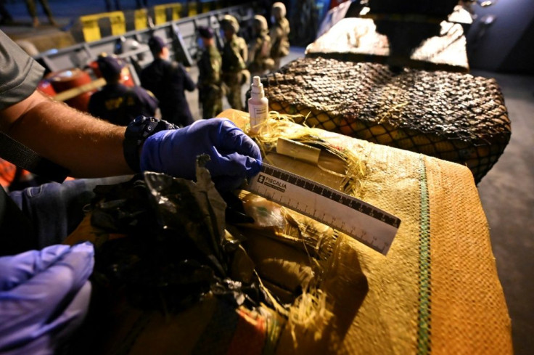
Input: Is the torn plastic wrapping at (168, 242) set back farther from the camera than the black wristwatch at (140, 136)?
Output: No.
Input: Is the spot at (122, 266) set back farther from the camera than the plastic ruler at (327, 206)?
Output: No.
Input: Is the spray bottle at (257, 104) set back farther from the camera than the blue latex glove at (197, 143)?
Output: Yes.
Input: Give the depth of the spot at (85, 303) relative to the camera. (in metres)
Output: 0.200 metres.
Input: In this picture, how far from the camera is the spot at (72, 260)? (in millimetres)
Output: 203 millimetres.
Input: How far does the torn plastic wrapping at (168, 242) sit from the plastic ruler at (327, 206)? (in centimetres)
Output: 14.1 centimetres.
